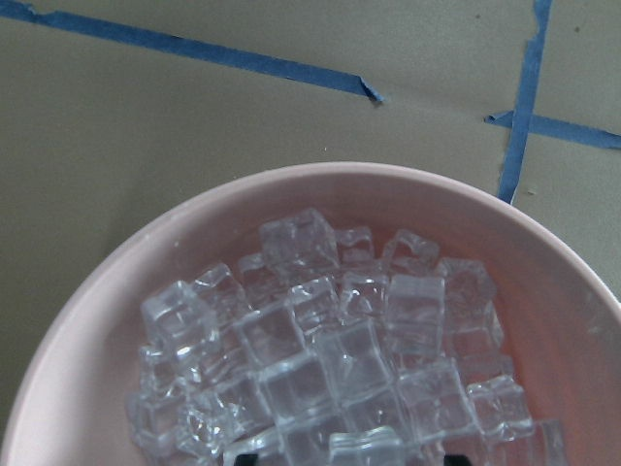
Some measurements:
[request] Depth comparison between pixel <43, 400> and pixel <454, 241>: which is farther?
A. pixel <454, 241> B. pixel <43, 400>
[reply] A.
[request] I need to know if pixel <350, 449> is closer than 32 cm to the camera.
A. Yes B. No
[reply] A.
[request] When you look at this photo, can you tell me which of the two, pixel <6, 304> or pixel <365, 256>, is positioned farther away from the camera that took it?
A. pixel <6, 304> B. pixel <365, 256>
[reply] A.
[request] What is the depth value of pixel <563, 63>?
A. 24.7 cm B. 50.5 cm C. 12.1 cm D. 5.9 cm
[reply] A.
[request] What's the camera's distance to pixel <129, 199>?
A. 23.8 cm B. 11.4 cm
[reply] A.
